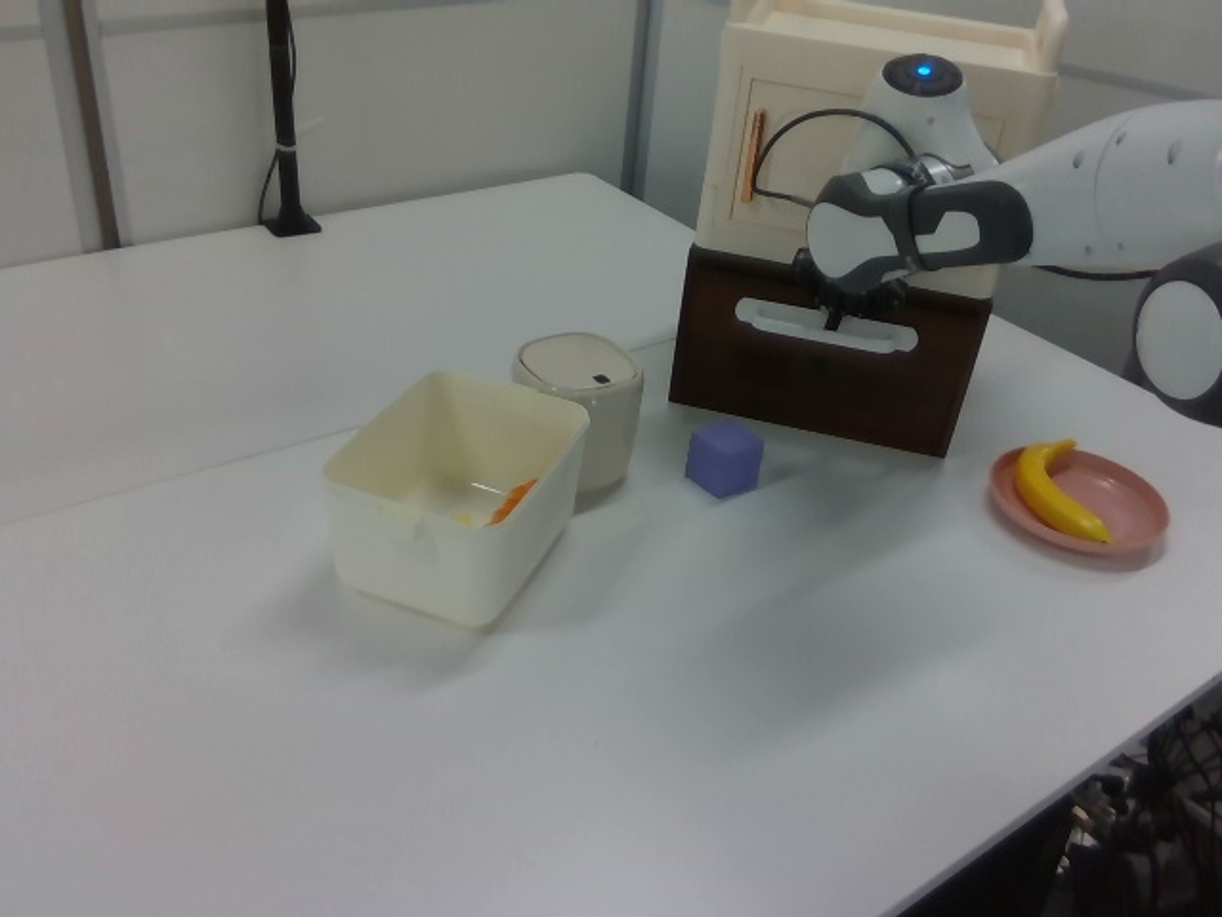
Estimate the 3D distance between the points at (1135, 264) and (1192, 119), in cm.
10.2
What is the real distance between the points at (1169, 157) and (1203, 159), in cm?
2.4
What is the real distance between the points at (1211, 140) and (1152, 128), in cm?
5.0
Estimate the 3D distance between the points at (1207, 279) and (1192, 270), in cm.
1.3
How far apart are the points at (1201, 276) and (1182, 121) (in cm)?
13.5
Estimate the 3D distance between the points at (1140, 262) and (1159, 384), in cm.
13.6
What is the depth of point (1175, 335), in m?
0.65
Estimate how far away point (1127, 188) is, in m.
0.74
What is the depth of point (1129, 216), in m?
0.74
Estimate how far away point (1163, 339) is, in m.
0.66
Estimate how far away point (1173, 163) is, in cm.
70.9
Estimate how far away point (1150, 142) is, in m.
0.73
